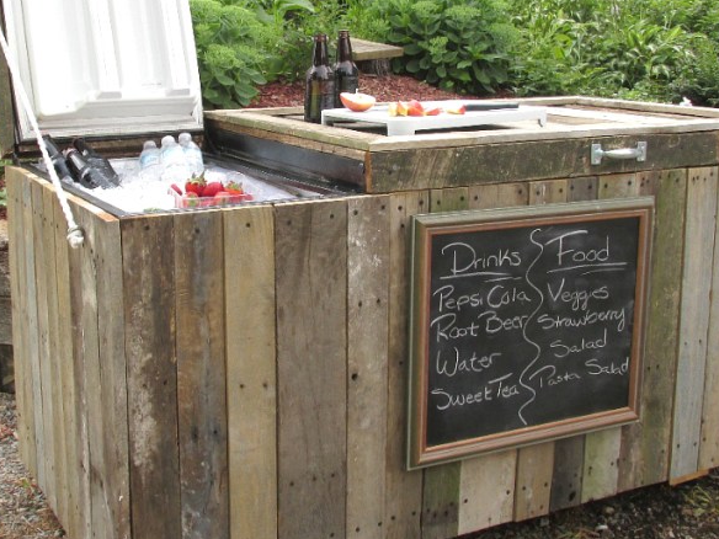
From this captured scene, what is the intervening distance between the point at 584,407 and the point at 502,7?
345 cm

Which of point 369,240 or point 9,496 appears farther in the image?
point 9,496

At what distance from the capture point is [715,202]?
270 centimetres

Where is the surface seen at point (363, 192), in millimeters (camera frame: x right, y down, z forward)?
(9, -180, 2223)

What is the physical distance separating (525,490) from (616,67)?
4.45 meters

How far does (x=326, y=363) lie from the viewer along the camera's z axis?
7.27 feet

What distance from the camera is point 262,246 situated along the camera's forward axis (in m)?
2.08

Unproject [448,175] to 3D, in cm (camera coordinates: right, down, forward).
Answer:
(21, -23, 229)

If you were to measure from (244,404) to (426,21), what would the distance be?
3595 millimetres

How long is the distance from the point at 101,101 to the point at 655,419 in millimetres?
1857

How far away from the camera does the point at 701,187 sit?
8.72 ft

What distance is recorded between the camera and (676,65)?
254 inches

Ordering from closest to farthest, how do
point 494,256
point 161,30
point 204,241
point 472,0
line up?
1. point 204,241
2. point 494,256
3. point 161,30
4. point 472,0

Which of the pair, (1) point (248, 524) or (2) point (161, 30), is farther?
(2) point (161, 30)

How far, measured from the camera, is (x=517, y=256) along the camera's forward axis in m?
2.41

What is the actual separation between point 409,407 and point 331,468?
23 cm

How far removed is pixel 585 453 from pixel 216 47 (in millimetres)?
2354

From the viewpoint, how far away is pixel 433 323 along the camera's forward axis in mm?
2325

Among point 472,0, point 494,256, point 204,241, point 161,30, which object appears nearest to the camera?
point 204,241

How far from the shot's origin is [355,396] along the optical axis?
227cm

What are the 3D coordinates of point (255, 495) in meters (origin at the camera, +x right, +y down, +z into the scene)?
(-0.24, 0.51, 2.19)

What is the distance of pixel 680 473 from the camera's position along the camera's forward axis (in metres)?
2.85

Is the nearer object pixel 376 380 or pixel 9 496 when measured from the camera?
pixel 376 380
